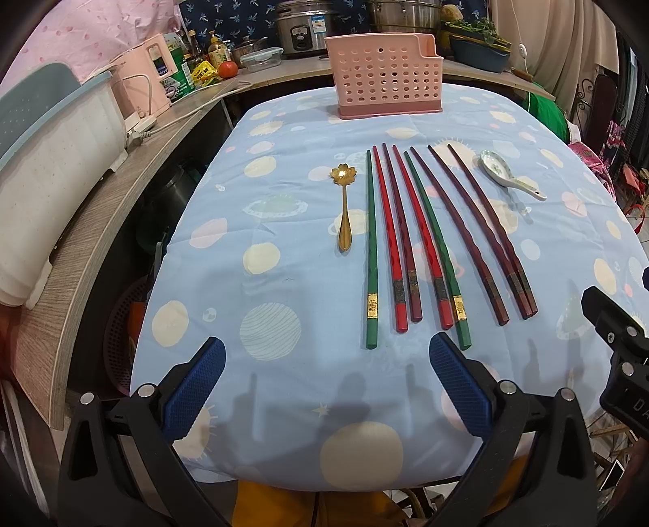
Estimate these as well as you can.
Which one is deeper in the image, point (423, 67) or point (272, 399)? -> point (423, 67)
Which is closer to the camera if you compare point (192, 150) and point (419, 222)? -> point (419, 222)
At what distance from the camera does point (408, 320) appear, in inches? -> 6.6
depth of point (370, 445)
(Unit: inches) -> 4.8
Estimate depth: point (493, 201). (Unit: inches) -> 8.4
